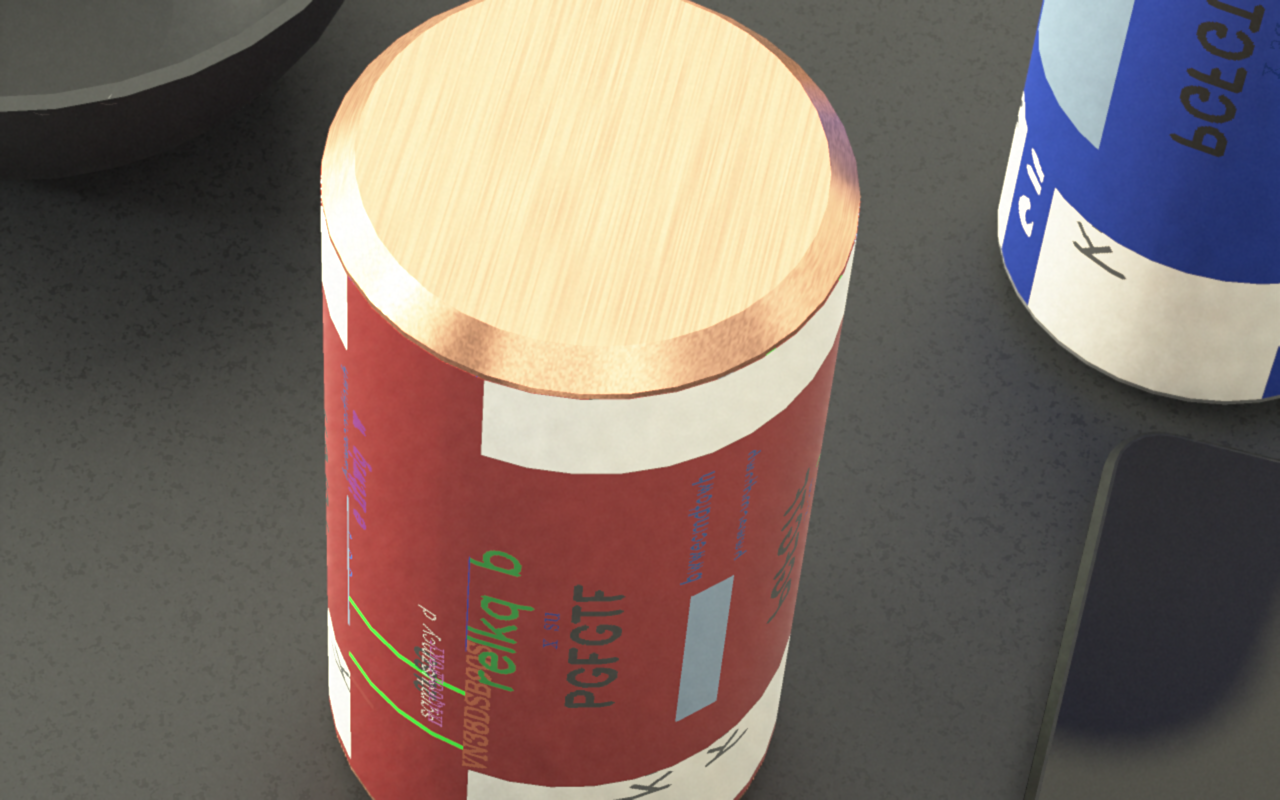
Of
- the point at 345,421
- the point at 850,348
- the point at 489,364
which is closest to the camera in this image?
the point at 489,364

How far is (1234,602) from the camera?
54.6 centimetres

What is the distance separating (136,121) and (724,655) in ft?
0.441

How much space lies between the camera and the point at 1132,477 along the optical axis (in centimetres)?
55.9

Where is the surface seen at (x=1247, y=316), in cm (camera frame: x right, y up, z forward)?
(9.3, 1.3, 55.6)

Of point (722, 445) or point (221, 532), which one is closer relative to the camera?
point (722, 445)

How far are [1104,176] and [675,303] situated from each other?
5.38 inches

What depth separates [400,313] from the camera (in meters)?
0.429

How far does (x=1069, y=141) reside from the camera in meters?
0.550

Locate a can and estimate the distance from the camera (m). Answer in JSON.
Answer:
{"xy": [574, 397], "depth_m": 0.425}

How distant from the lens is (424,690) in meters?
0.486

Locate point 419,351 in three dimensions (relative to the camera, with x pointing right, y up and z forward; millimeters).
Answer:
(-26, 6, 429)

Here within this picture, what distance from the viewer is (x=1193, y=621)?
543 millimetres

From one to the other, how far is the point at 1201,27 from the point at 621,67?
0.103m

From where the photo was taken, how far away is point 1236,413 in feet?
1.897

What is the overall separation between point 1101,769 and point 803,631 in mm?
51

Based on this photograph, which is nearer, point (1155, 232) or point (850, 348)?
point (1155, 232)

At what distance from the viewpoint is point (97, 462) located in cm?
55.9
